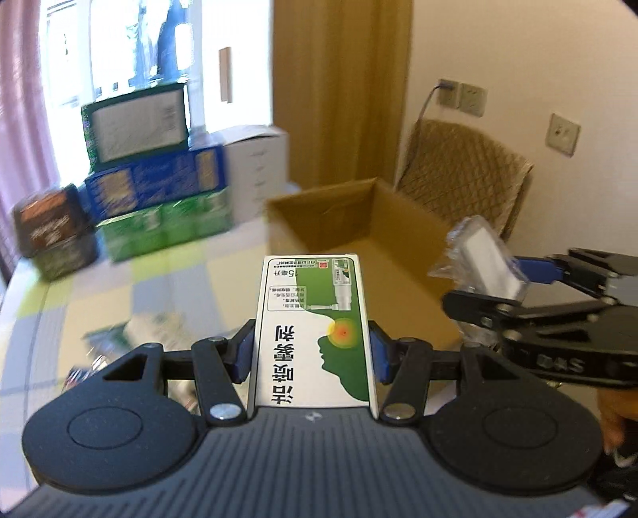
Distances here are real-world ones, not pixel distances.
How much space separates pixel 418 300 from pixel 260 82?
66.4cm

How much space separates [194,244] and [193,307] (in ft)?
0.559

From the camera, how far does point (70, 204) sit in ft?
1.365

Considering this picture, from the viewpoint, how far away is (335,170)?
926mm

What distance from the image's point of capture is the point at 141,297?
44.3cm

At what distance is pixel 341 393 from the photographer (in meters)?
0.105

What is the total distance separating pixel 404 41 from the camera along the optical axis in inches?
30.37

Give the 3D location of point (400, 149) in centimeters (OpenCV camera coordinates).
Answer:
(31.5, -38.2, 100.3)

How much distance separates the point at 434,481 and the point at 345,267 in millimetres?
125

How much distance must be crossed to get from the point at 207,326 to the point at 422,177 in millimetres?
774

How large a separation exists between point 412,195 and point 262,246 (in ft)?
1.936

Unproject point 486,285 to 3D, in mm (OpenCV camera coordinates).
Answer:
(104, 18, 157)

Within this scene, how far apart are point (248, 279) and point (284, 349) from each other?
0.386m

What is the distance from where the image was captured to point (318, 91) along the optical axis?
0.738 m

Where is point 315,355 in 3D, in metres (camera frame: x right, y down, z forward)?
(0.001, 0.042, 0.120)

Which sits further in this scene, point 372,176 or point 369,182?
point 372,176

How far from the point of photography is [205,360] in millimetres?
85

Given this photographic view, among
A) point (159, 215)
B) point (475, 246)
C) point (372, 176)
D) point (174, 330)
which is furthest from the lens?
point (372, 176)

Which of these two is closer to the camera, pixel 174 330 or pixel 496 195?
pixel 174 330

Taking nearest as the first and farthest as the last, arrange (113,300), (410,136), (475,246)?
(475,246) → (113,300) → (410,136)

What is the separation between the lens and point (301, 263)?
0.531 feet

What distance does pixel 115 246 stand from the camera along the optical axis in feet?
1.589

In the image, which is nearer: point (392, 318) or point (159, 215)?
point (392, 318)
